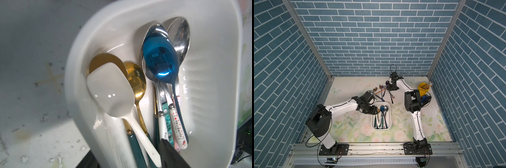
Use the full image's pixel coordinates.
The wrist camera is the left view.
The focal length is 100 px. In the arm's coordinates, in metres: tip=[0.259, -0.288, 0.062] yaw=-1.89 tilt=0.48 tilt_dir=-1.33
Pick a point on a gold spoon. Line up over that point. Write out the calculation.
Gold spoon: pixel (136, 80)
Where the gripper would land: (123, 122)
Error right in the image ≈ 0.019 m
Error up in the image ≈ 0.045 m
Image right, in the arm's axes = (cos(yaw), sin(yaw)) = (cos(-1.89), sin(-1.89)) = (-0.314, -0.949)
Image up, in the arm's axes = (-sin(yaw), cos(yaw)) = (0.949, -0.314)
Move = error right * image right + error up * image up = 0.019 * (-0.314, -0.949) + 0.045 * (0.949, -0.314) = (0.037, -0.032) m
Goal = tip + move = (0.259, -0.288) + (0.037, -0.032) = (0.296, -0.320) m
Length of the move = sqrt(0.037^2 + (-0.032)^2) = 0.049 m
Lined up before moving (within 0.02 m)? 0.049 >= 0.02, so no
